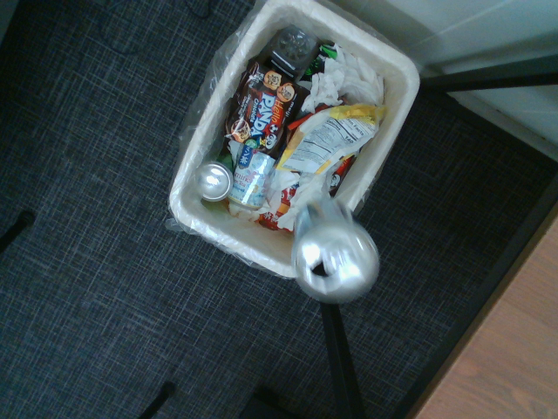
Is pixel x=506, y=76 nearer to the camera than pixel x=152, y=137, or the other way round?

pixel x=506, y=76

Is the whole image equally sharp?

No, the shiny silver object in front of the bin is blurry, while much of the rest is clearer.

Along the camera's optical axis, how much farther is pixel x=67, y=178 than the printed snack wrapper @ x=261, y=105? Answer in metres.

0.340 m

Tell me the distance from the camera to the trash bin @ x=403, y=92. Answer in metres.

0.628 m

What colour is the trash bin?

The trash bin is off-white.

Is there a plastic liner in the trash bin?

Yes, a clear plastic liner hangs over the bin's edges.

